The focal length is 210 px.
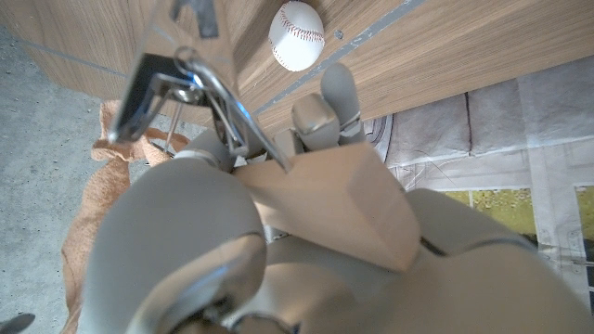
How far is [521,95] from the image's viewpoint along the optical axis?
35.7 cm

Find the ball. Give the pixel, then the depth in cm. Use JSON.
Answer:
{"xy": [297, 34], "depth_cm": 24.4}

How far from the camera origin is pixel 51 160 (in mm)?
562

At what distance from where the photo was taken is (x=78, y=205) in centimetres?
59.0

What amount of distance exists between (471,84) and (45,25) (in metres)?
0.764

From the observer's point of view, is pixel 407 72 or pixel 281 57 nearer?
pixel 281 57

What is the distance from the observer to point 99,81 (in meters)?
0.521

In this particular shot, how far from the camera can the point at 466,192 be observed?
1.307ft

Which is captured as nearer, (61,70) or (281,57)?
(281,57)

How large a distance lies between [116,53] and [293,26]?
38.7 centimetres

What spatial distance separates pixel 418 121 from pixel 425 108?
0.098ft

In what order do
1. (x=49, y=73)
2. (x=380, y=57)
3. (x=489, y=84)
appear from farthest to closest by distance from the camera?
(x=49, y=73) → (x=489, y=84) → (x=380, y=57)

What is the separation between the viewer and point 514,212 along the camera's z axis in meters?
0.340

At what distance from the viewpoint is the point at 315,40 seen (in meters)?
0.252

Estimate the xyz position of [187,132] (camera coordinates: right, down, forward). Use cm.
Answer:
(-39.7, -13.8, 77.8)

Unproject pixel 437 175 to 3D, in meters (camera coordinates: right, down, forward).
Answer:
(0.313, 0.007, 0.445)

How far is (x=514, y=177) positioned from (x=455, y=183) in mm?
83

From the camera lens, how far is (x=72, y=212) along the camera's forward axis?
0.582 metres
